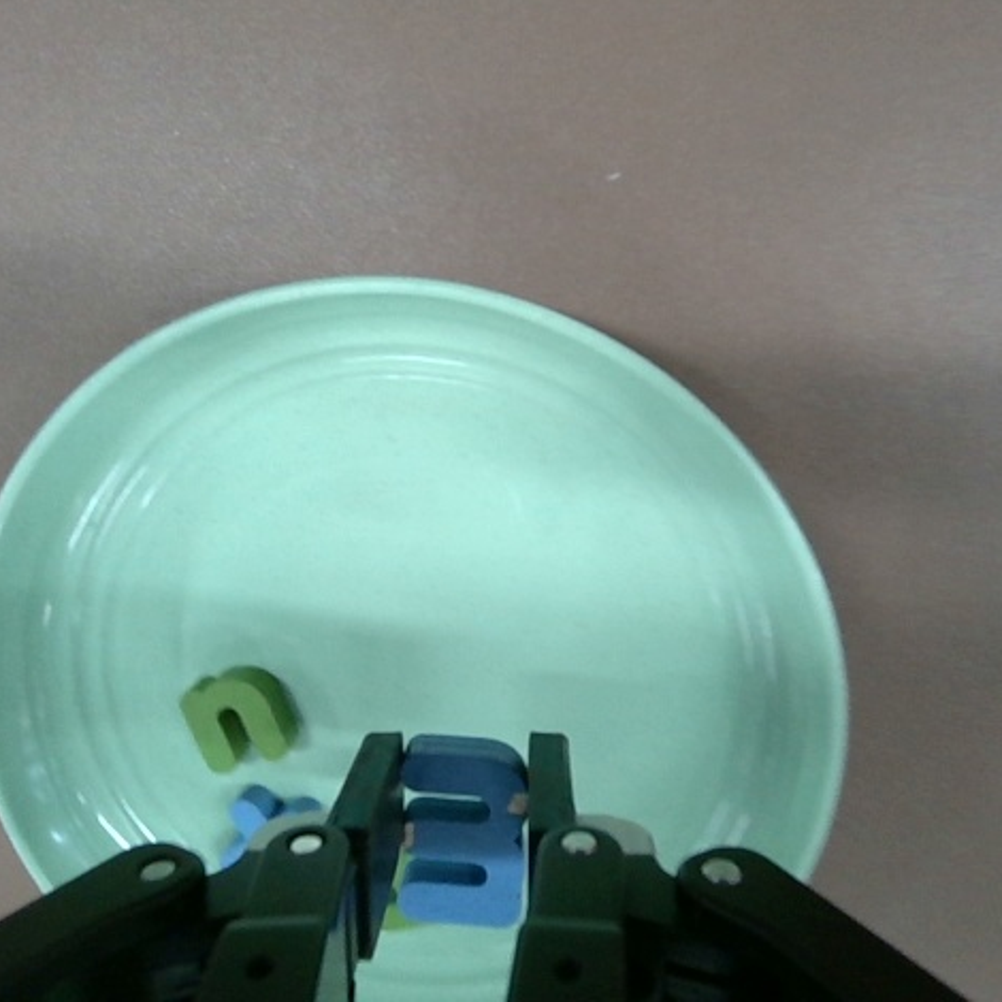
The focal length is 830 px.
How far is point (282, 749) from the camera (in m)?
0.204
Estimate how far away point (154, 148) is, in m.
0.185
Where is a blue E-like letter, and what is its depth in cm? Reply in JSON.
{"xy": [461, 828], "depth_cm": 14.9}
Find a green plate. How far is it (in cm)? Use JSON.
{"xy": [403, 472], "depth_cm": 19.4}
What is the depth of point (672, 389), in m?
0.163
